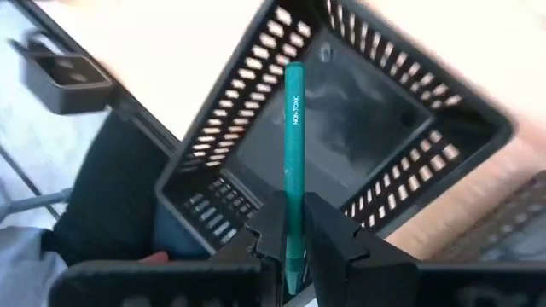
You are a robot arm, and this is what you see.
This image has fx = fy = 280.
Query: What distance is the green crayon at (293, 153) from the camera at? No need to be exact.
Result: 4 in
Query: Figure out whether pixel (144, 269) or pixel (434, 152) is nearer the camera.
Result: Pixel (144, 269)
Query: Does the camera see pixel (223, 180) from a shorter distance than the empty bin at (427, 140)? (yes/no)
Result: No
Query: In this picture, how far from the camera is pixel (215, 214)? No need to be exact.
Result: 7 in
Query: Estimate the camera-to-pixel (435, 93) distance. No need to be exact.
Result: 5 in
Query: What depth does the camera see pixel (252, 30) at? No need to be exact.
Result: 5 in
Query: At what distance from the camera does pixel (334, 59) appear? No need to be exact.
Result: 6 in
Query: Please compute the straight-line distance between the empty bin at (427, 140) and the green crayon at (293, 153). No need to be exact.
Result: 3 in
